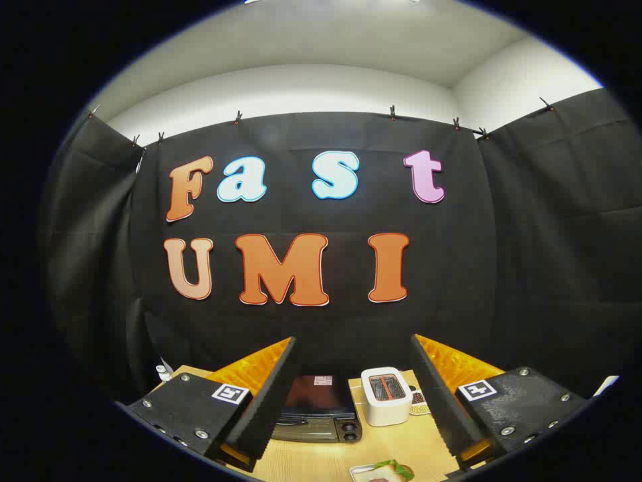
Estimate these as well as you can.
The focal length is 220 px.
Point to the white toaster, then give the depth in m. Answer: 386,395, 0.409 metres
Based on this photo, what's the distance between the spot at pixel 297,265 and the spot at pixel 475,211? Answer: Looks like 0.796 metres.
